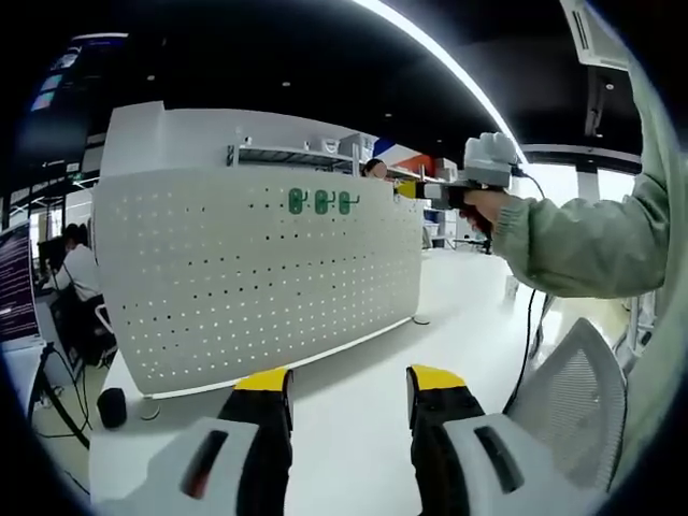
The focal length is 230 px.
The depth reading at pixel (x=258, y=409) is seven centimetres.
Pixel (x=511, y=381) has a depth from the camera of thirty-one centimetres.
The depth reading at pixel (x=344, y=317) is forty-seven centimetres.
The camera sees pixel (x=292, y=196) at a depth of thirty-six centimetres.
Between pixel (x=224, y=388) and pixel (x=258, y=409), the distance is thirty-five centimetres.
